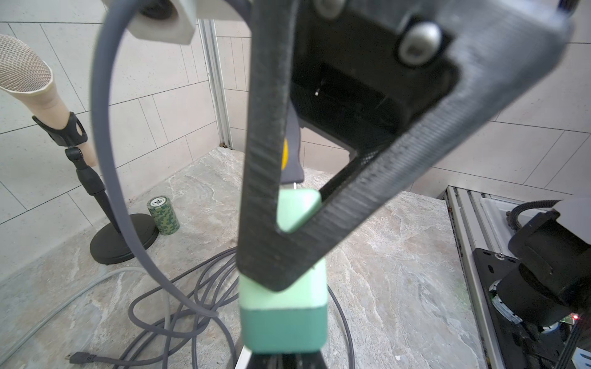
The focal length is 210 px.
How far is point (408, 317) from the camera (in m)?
0.300
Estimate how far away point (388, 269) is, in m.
0.359
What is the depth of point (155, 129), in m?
0.538
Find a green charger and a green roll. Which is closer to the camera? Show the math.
Green charger: pixel (284, 319), depth ≈ 6.2 cm
Green roll: pixel (161, 209), depth ≈ 38.2 cm
Depths: 6.2 < 38.2
Closer: green charger
